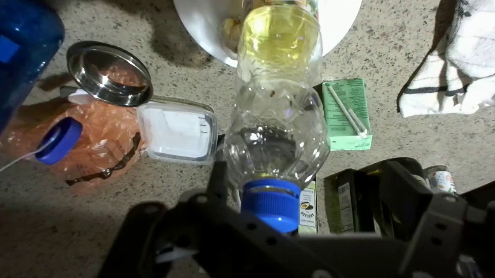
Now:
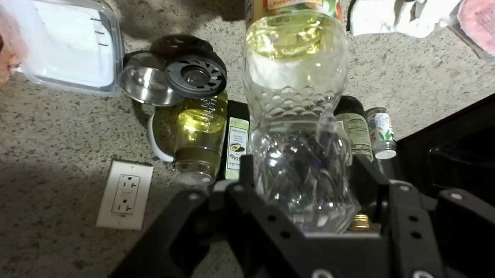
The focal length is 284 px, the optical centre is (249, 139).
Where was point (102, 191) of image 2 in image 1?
hidden
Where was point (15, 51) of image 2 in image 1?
[145, 140]
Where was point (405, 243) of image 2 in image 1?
on the gripper
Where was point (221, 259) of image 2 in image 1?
out of view
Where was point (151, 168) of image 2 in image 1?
hidden
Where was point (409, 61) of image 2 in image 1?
[461, 130]
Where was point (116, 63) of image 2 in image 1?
[211, 143]
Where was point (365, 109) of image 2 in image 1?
[424, 167]
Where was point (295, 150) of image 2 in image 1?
hidden
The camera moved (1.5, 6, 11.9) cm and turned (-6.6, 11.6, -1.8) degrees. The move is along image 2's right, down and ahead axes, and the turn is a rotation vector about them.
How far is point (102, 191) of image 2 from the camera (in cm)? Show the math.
Same point in image 1: hidden, so can't triangulate
Depth by eye ≈ 47.6 cm
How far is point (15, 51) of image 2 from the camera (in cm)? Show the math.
Same point in image 1: (145, 140)
Lens distortion: small
With the camera's turn undone = (145, 140) rotated by (6.6, -11.6, 1.8) degrees = (73, 101)
Disparity in x = 73 − 15 = 58 px
Pixels from centre = 73 − 249 = -176 px
Depth = (focal length × move right − pixels from centre × move ahead) / disparity = (284 × 1.5 − (-176) × 11.9) / 58 = (426 − (-2094.4)) / 58 = 2520.4 / 58 = 43.5 cm
